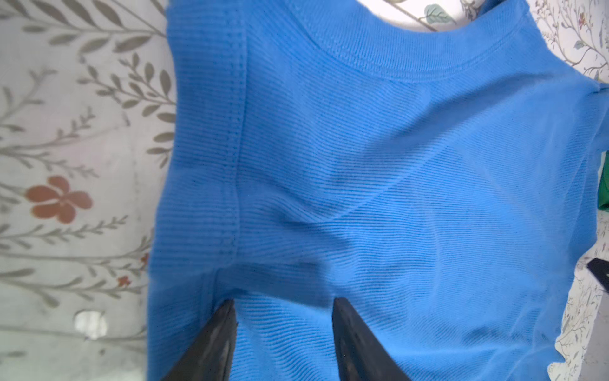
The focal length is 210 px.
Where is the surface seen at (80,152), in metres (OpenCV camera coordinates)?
(-0.068, -0.011, 0.070)

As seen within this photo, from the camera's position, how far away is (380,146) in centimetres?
10.8

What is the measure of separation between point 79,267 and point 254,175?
0.067m

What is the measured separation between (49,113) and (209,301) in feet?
0.267

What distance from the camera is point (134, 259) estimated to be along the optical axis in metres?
0.080

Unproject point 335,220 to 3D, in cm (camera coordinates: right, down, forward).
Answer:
(2.3, 1.4, 10.2)

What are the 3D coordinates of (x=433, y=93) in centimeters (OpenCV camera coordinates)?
(8.4, -5.1, 12.2)

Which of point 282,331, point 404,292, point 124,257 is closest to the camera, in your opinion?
point 124,257

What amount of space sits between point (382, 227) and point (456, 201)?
0.206ft

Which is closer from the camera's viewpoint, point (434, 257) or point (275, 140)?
point (275, 140)

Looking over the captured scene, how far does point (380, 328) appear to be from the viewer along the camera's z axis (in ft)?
0.387

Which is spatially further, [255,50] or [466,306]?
[466,306]

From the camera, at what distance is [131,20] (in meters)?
0.071

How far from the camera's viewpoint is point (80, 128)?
69 millimetres

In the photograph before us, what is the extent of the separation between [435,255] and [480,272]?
0.057m

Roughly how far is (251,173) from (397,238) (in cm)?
8.7

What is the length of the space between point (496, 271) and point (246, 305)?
190mm

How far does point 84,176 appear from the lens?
7.1cm

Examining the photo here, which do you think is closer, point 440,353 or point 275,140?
point 275,140

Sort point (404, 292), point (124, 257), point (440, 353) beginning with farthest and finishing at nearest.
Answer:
point (440, 353) → point (404, 292) → point (124, 257)

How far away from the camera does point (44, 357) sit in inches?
2.84

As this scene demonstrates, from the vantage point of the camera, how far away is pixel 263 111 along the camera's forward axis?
0.085 metres

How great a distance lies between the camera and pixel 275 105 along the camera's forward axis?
86mm
